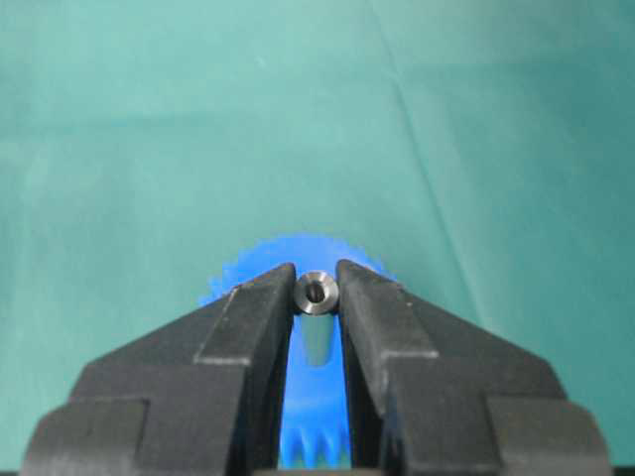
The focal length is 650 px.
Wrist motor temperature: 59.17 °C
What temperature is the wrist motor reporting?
The wrist motor is reporting 59.17 °C.
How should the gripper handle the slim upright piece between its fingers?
It should close gently and evenly from both sides, keeping the piece upright so it doesn't slip or tilt.
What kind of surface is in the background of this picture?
It is a green, cloth-like surface with visible creases.
Which is closer to where the photo was taken from, point column 199, row 173 or the shaft at column 317, row 294?
the shaft at column 317, row 294
Which is more close to camera, point column 33, row 334 or point column 593, row 49?
point column 33, row 334
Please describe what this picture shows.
Two dark gripper fingers are around a small upright rod with a dark round tip, with a bright blue object behind it on a creased green surface.
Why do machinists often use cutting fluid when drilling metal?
It cools and lubricates the drill bit, which helps it cut cleanly and last longer.
